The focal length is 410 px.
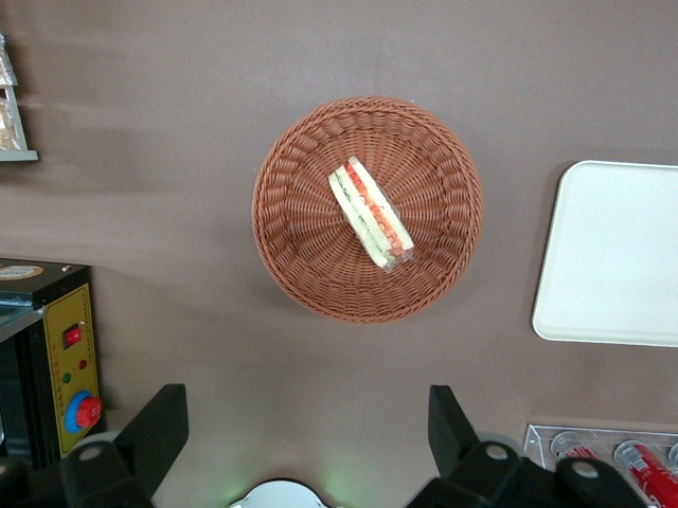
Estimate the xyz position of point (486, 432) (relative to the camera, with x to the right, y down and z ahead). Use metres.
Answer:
(0.239, 0.285, 0.674)

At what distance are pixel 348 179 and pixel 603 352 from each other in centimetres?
48.1

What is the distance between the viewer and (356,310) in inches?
22.40

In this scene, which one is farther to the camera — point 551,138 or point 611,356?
point 611,356

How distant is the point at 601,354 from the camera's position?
63.3cm

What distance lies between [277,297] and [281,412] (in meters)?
0.199

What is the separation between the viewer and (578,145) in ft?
1.798

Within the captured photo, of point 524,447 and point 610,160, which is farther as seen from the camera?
point 524,447

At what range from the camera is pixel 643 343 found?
623mm

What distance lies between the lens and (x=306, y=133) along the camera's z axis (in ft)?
1.657

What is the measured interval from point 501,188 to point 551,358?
0.924ft

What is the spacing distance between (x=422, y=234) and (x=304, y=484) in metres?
0.472

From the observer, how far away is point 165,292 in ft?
2.008

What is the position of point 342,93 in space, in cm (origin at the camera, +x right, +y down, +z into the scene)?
(0.1, -21.6, 53.3)

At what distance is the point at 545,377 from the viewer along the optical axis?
0.645 m

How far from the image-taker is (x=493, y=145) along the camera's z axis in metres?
0.549

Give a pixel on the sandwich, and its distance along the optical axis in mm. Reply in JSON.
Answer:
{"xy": [370, 213], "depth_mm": 485}

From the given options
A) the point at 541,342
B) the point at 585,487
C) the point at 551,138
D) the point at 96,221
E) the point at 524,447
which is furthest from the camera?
the point at 524,447

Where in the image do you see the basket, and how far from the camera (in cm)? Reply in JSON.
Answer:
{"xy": [307, 278], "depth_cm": 57.7}
